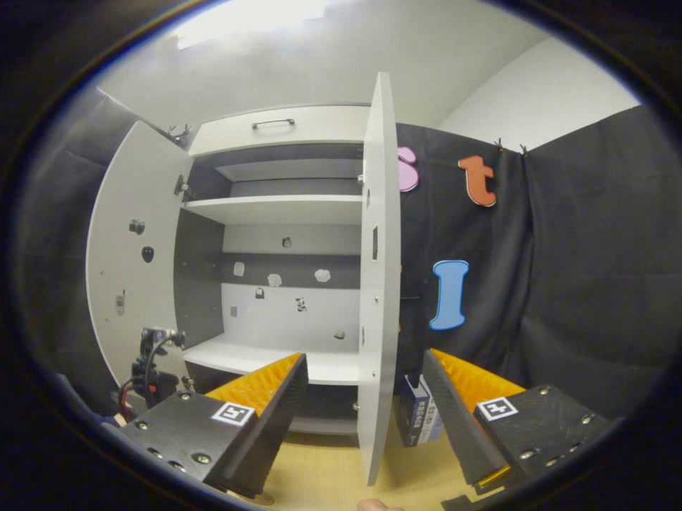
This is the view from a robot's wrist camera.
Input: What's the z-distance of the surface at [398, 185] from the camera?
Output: 21.2 centimetres
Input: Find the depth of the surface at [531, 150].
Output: 71.3 centimetres
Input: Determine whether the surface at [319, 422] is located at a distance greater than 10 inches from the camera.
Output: yes
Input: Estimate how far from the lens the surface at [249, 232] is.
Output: 78.9 centimetres
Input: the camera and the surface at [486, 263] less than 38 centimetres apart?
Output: no
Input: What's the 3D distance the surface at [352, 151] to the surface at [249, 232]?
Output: 49.1 centimetres
